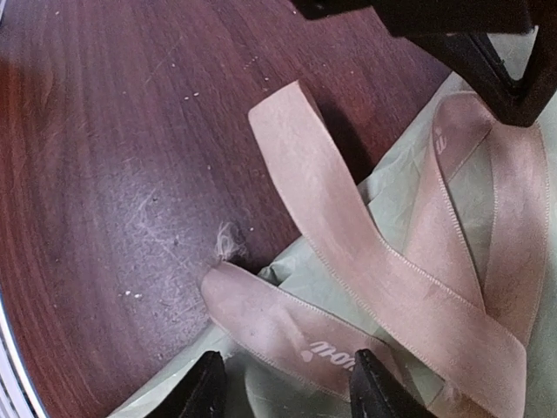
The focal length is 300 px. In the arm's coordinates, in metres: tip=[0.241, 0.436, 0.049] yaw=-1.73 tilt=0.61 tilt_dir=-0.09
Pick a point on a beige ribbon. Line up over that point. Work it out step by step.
Beige ribbon: at (488, 326)
Where the gripper would land: (287, 364)
Gap right in the image ≈ 0.075 m
Gap up in the image ≈ 0.007 m
Image right, in the arm's axes = (cos(yaw), sin(yaw)) = (cos(-1.73), sin(-1.73)) = (-0.159, -0.987)
Image up, in the arm's axes = (-sin(yaw), cos(yaw)) = (0.987, -0.159)
Move = gap right * image right + gap up * image up = 0.075 * (-0.159, -0.987) + 0.007 * (0.987, -0.159) = (-0.005, -0.075) m
New position = tip + move = (0.241, 0.436) + (-0.005, -0.075) = (0.236, 0.361) m
Distance to move = sqrt((-0.005)^2 + (-0.075)^2) = 0.075 m
Lined up already (within 0.02 m)? 0.075 >= 0.02, so no
